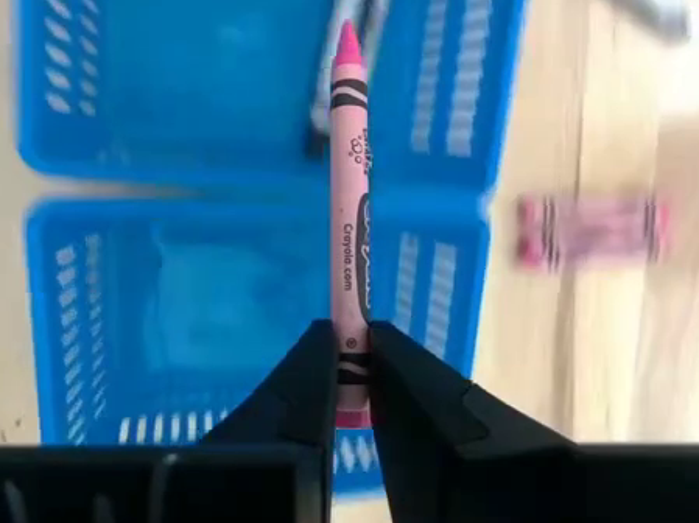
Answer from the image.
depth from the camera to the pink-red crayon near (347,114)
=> I'd estimate 4.3 inches.
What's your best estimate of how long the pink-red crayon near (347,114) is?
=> I'd put the pink-red crayon near (347,114) at 3.5 inches.
